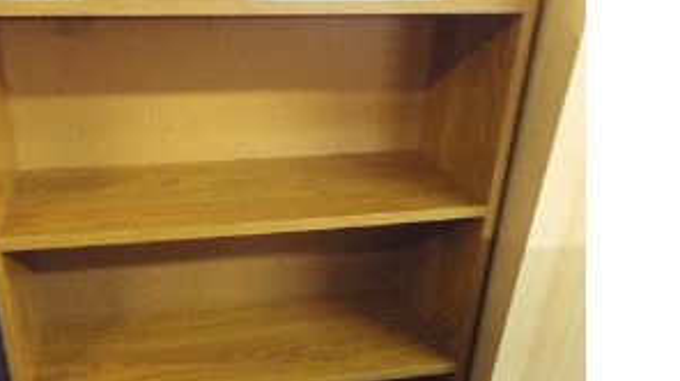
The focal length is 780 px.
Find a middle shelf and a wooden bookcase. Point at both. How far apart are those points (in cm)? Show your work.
Middle shelf: at (228, 198), depth ~ 119.2 cm
Wooden bookcase: at (237, 246), depth ~ 137.7 cm
Offset across the image ~ 6.9 cm
Depth offset = 137.7 - 119.2 = 18.5 cm
Total distance = sqrt(offset across the image**2 + depth offset**2) = sqrt(6.9**2 + 18.5**2) = 19.7 cm
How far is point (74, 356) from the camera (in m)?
1.30
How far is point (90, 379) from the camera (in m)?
1.25
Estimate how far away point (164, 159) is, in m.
1.28
